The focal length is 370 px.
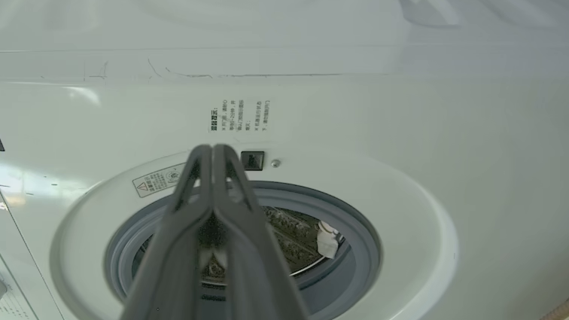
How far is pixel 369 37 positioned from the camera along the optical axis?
1.165 feet

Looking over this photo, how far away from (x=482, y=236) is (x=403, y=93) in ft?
0.750

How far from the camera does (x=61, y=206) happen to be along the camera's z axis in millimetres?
334

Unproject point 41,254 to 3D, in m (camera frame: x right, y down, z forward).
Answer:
(-0.269, 0.107, 0.379)

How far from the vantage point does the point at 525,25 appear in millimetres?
413

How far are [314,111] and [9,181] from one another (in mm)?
284

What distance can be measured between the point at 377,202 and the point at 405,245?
0.095m

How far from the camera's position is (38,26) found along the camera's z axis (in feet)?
1.034

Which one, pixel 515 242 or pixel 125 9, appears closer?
pixel 125 9

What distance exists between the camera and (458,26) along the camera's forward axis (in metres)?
0.394

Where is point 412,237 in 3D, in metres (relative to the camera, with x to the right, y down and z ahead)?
(0.145, 0.089, 0.477)

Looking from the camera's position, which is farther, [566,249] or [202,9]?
[566,249]

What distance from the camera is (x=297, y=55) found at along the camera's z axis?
0.311 m

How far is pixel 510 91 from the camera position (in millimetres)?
329

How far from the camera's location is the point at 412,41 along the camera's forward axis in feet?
1.168

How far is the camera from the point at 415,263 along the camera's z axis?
0.515 meters

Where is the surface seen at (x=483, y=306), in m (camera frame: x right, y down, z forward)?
(0.264, 0.197, 0.570)

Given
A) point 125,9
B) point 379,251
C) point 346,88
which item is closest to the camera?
point 346,88

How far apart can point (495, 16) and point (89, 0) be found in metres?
0.445

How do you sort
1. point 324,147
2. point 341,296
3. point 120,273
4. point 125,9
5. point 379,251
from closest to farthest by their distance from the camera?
point 324,147
point 125,9
point 120,273
point 379,251
point 341,296

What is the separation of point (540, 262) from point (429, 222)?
164mm

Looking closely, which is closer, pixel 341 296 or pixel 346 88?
pixel 346 88

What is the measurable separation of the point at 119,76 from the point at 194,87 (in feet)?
0.190
